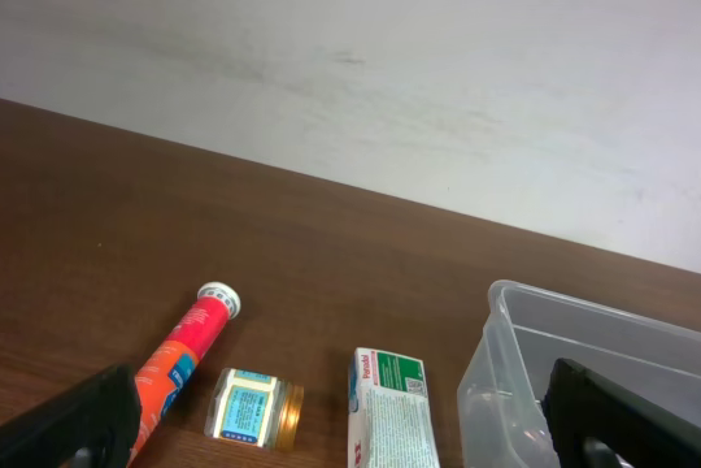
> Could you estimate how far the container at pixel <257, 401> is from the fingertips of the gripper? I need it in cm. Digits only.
16.4
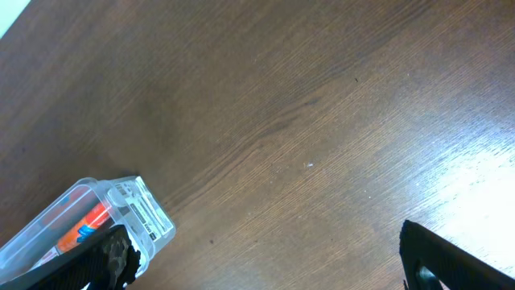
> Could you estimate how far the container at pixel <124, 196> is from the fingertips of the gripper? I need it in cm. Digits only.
30.4
